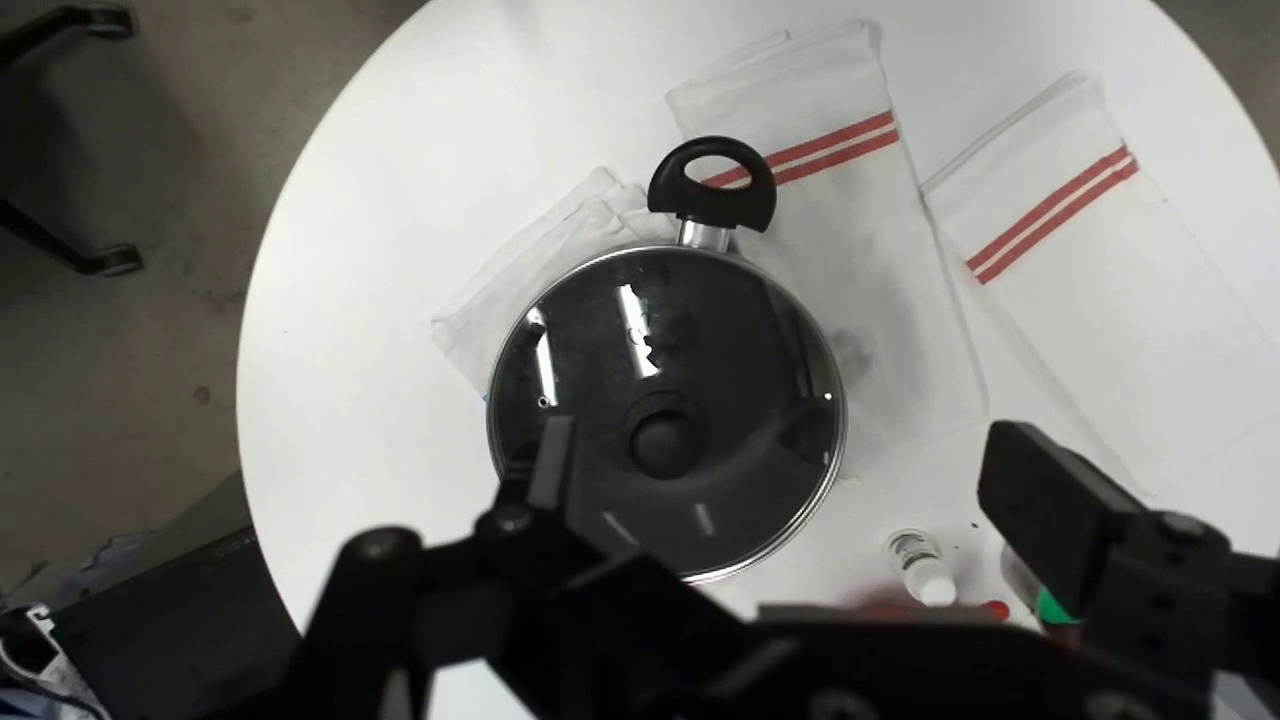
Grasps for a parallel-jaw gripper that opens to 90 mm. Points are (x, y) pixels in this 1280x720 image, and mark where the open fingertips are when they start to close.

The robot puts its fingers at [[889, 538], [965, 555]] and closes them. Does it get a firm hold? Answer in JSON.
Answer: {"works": false, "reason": "slips"}

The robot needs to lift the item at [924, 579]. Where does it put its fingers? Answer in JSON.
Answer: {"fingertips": [[894, 589], [954, 557]]}

